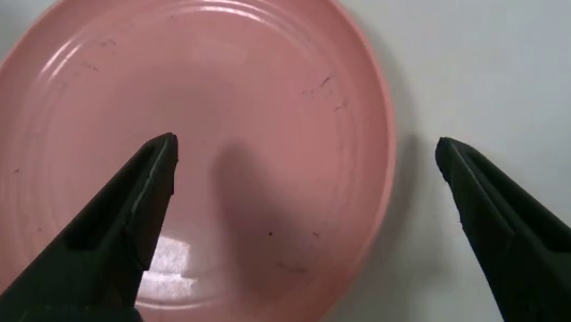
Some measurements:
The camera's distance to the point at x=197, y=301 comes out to sixteen centimetres.
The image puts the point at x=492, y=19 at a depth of nineteen centimetres.
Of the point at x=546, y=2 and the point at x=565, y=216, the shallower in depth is the point at x=565, y=216.
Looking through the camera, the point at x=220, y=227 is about seventeen centimetres away.
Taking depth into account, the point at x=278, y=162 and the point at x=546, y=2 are seventeen centimetres apart.
